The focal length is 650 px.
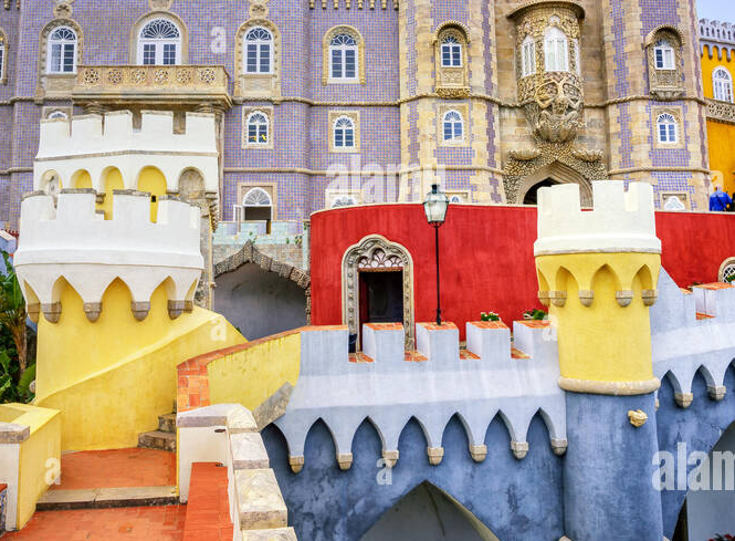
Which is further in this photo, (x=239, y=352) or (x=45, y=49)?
(x=45, y=49)

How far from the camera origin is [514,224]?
13939mm

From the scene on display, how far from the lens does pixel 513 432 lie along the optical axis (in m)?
9.13

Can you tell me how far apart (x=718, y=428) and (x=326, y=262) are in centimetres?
879

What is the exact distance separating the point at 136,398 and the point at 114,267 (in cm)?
174

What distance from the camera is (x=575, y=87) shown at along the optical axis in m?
26.1

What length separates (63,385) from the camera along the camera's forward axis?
27.9 feet

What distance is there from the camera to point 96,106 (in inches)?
983

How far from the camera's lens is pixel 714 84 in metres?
32.1

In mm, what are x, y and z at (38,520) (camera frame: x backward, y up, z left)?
(-6446, -2378, 3149)

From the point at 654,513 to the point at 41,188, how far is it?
14.0 m

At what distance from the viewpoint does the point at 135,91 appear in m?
24.5

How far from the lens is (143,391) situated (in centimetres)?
868

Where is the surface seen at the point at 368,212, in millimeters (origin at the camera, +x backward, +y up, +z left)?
(-14766, 1342, -43)

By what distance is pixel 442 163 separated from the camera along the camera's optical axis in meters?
25.8

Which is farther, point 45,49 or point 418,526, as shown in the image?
point 45,49

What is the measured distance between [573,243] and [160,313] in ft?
18.9

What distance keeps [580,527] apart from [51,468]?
264 inches

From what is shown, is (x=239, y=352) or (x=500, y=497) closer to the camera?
(x=239, y=352)

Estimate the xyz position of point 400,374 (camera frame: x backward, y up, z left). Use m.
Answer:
(-9.03, -1.42, -0.47)

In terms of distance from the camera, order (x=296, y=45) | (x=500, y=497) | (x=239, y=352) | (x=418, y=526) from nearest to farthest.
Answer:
(x=239, y=352)
(x=500, y=497)
(x=418, y=526)
(x=296, y=45)

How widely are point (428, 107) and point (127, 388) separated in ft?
65.4

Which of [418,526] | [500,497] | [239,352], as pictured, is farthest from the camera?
[418,526]
